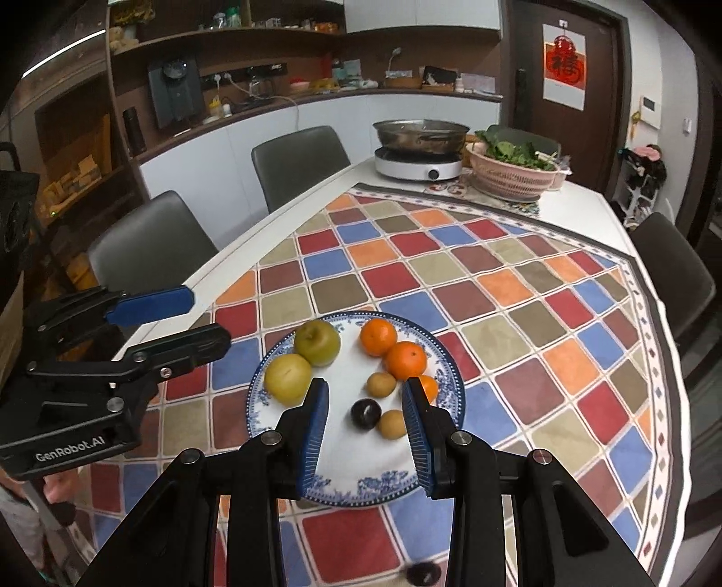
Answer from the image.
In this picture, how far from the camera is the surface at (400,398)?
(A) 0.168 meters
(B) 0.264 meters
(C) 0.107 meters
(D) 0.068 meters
(B)
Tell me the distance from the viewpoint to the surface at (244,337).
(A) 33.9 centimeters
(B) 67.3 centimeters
(A)
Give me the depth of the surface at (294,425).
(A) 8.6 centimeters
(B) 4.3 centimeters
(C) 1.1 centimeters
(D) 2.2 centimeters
(A)
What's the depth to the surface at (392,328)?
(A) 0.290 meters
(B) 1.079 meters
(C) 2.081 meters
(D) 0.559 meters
(A)
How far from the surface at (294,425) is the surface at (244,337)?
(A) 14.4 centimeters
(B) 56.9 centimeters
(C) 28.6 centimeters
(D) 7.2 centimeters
(C)
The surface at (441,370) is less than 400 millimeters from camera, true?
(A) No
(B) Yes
(B)
